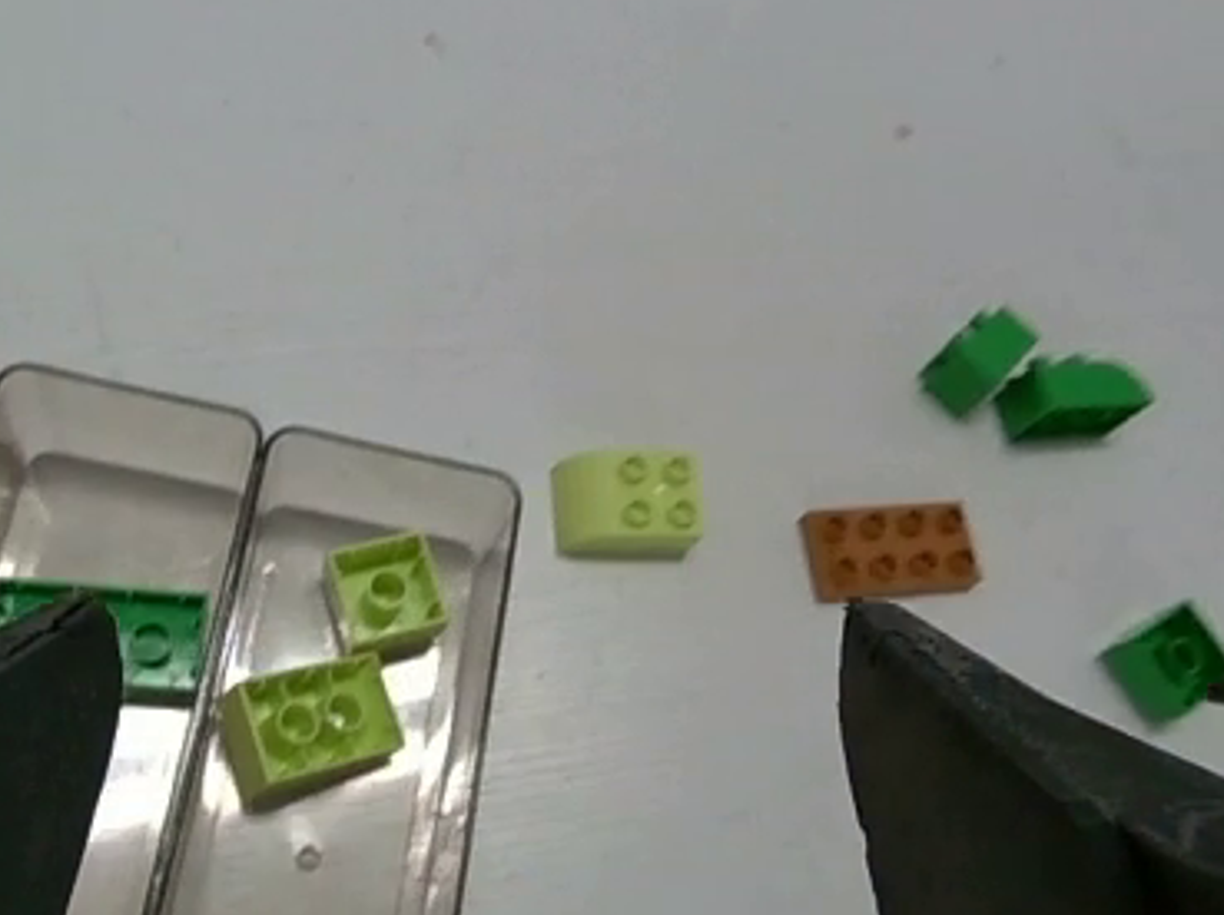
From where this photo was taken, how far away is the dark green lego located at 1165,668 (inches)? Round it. 18 inches.
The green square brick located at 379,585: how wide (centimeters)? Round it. 4 centimeters.
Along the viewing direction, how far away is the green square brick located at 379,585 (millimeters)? 419 millimeters.
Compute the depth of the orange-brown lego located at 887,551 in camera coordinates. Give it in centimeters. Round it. 47 centimeters.
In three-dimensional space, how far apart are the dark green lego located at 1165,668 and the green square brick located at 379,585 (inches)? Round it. 11 inches.
